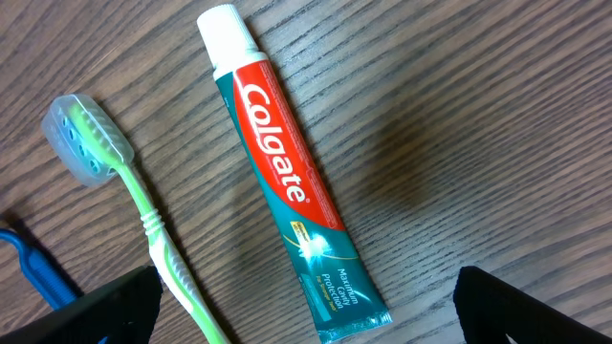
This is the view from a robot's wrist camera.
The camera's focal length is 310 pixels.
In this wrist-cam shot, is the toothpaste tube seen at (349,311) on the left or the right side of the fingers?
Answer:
right
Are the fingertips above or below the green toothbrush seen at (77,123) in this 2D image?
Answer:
below
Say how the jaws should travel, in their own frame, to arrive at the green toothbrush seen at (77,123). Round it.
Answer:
left by 9 centimeters, up by 4 centimeters, forward by 5 centimeters
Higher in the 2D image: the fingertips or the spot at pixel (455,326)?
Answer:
the fingertips
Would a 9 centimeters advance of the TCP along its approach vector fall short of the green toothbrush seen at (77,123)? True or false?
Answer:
false
